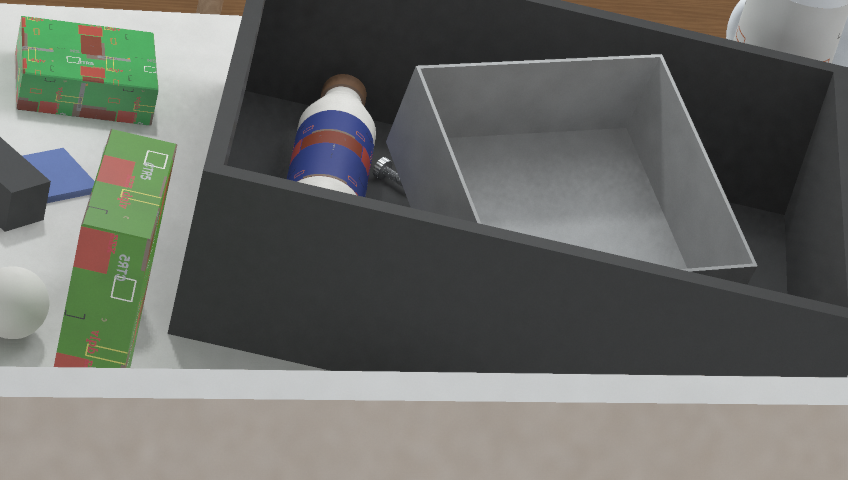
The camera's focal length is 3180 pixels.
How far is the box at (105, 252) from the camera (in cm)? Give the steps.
Real size ≈ 4.0 cm
Edge pixels: (77, 246), (152, 262)
Size in the image = sqrt((152 - 77)^2 + (262 - 246)^2) = 77 px
Depth = focal length * real size / size in the image = 3180 * 4.0 / 77 = 165.2 cm
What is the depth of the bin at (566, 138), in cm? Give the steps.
Real size ≈ 20.3 cm
Edge pixels: (402, 100), (714, 172)
Size in the image = sqrt((714 - 402)^2 + (172 - 100)^2) = 320 px
Depth = focal length * real size / size in the image = 3180 * 20.3 / 320 = 201.7 cm
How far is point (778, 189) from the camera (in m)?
2.166
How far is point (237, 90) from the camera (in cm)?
192.9
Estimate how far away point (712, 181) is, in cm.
201.3
